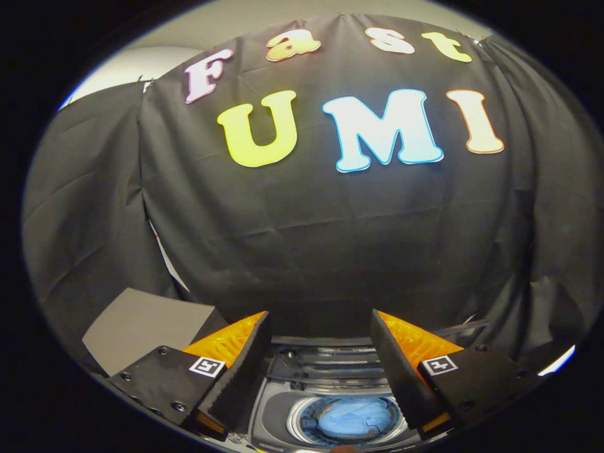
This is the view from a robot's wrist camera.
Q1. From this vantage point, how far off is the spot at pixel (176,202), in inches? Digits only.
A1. 30.5

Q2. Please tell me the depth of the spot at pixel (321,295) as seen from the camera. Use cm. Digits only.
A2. 81.9

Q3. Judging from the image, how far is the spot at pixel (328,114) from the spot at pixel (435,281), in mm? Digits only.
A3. 813

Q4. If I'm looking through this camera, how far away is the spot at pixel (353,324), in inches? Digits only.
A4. 33.1

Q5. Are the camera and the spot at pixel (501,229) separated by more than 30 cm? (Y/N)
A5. Y.

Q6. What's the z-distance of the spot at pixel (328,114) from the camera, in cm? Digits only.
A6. 57.9

